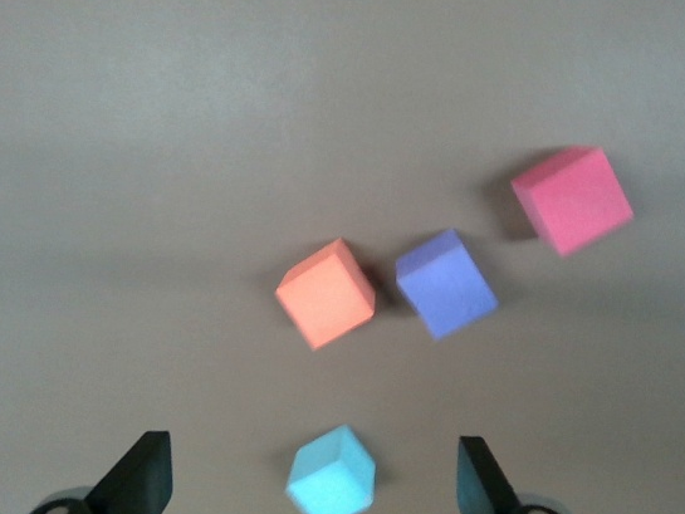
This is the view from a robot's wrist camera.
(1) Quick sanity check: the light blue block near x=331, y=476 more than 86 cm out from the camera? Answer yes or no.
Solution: No.
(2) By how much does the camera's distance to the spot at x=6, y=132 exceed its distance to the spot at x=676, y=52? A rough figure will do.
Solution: Taking the spot at x=676, y=52 as the reference, the spot at x=6, y=132 is farther away by 6 cm.
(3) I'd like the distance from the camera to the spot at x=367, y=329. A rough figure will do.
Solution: Relative to the camera, the spot at x=367, y=329 sits at a depth of 48 cm.
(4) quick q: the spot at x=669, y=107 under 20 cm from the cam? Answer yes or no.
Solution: No.
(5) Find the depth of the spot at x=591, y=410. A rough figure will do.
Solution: The range from the camera to the spot at x=591, y=410 is 48 cm.
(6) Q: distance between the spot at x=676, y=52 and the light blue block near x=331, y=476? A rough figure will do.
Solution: The distance separating the spot at x=676, y=52 and the light blue block near x=331, y=476 is roughly 47 cm.
